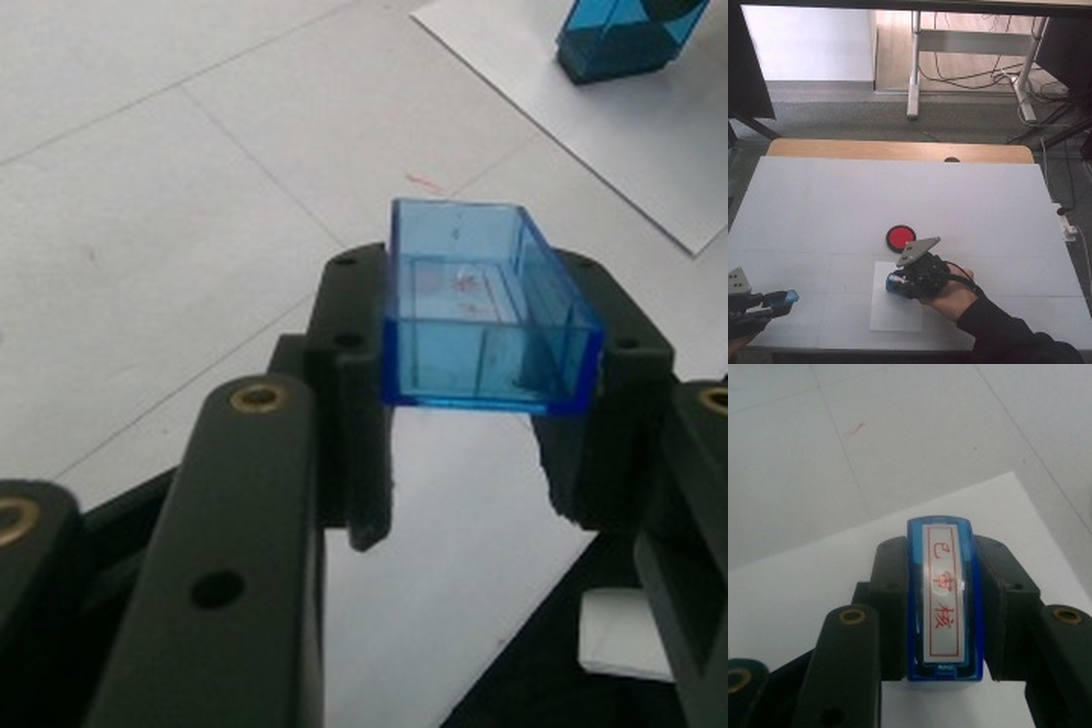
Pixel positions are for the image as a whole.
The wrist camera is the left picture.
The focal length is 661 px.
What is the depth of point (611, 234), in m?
0.24
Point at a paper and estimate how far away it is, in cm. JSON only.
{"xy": [681, 137], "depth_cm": 26.8}
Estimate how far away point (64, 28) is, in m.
0.23
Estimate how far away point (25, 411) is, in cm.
16.8
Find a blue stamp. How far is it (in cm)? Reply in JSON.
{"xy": [617, 37], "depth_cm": 25.0}
